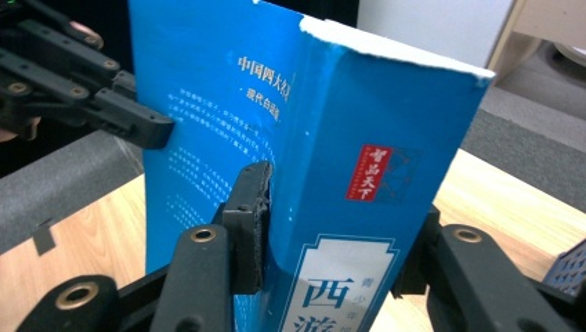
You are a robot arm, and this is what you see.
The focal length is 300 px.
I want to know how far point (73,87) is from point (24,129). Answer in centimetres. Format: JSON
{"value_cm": 2.9}
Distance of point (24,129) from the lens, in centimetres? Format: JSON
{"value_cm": 14.1}
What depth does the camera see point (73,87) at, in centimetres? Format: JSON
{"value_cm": 15.0}
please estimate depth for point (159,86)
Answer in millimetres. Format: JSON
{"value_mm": 163}
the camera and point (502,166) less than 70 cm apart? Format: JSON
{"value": false}
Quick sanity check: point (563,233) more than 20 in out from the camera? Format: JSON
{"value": false}
